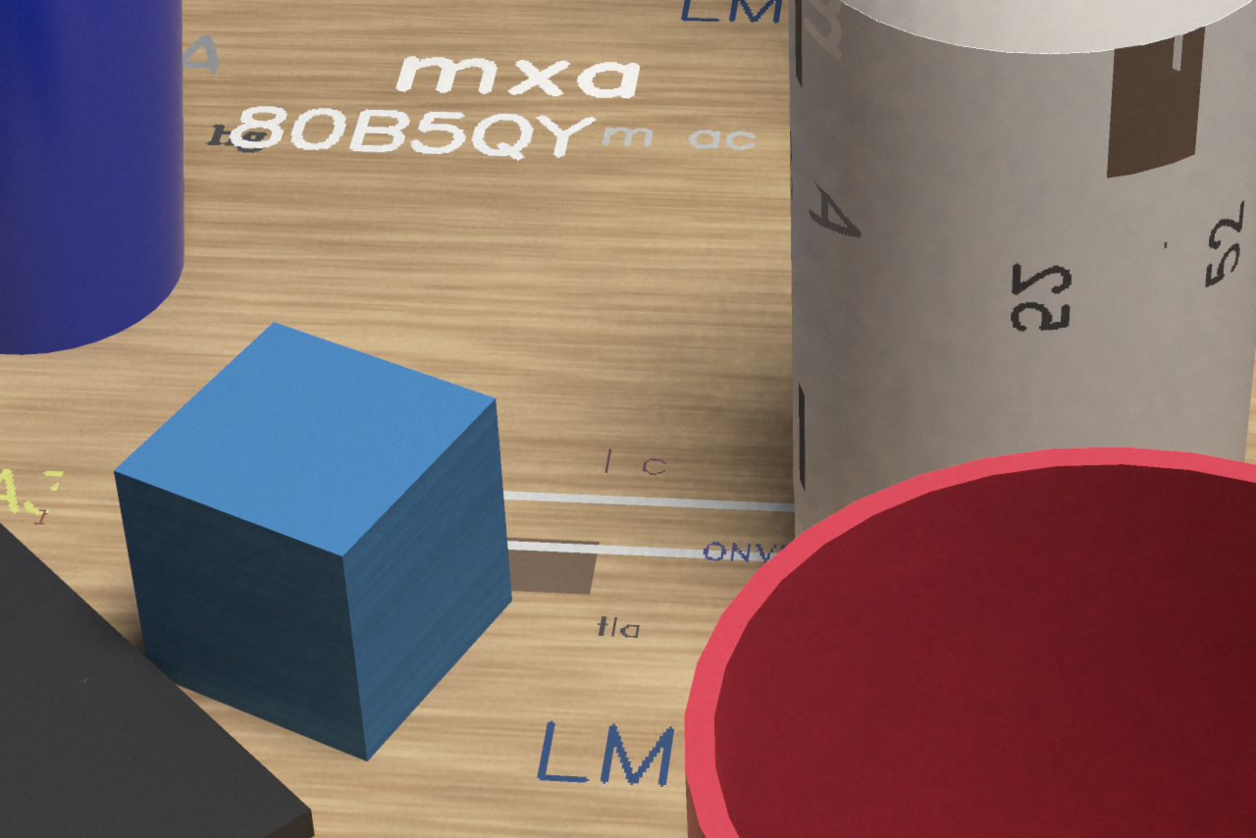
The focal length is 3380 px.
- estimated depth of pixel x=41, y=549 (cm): 52.6
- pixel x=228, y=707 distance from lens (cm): 49.7
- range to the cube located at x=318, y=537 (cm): 46.5
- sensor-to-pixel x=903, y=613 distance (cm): 37.4
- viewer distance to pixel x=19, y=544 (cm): 51.9
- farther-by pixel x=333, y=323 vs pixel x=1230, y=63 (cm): 14.0
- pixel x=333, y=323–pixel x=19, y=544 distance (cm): 7.5
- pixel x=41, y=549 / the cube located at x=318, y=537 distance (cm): 7.8
